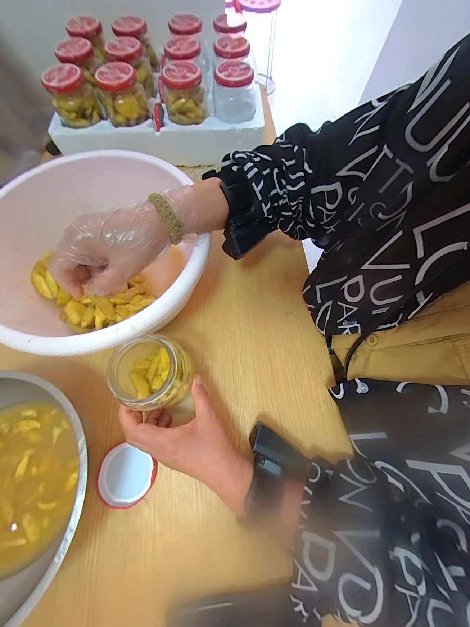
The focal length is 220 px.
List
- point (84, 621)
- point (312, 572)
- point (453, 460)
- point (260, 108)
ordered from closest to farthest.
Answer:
point (453, 460) → point (312, 572) → point (84, 621) → point (260, 108)

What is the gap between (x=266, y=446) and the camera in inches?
10.25

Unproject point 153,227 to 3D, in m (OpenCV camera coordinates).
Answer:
(-0.082, -0.087, 0.216)

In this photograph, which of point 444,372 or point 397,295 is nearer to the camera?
point 444,372

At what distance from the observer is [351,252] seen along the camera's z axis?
0.931 feet

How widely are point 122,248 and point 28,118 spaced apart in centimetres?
56.7

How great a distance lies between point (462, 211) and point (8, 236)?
1.710ft

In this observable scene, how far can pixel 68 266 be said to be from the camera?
0.22m

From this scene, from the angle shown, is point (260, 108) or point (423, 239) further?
point (260, 108)

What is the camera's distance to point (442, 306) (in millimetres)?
184

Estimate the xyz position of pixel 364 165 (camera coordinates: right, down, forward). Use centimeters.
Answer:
(13.5, -15.4, 22.4)

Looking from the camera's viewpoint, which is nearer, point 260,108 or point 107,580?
point 107,580

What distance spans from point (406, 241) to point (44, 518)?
49.6cm

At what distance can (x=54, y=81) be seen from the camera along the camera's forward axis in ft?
1.20

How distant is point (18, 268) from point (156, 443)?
0.32 m

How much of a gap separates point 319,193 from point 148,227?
0.22m

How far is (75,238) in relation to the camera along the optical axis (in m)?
0.20

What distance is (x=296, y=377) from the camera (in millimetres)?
328

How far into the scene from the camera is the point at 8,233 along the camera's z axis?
1.002ft

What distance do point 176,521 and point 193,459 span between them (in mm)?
106

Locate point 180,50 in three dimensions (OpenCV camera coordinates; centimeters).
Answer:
(-10.2, -48.8, 39.9)

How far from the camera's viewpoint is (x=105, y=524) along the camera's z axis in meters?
0.26

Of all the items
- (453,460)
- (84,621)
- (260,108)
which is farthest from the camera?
(260,108)
